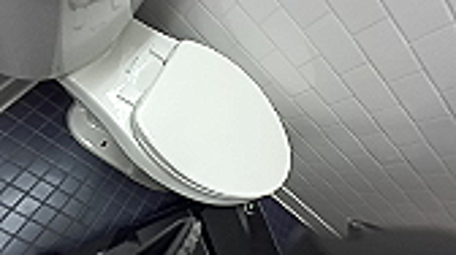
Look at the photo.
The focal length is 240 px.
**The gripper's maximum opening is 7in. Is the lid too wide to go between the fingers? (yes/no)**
Yes

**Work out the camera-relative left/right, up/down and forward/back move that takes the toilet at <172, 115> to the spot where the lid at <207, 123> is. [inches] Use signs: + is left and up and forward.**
[-2.9, -0.6, 1.9]

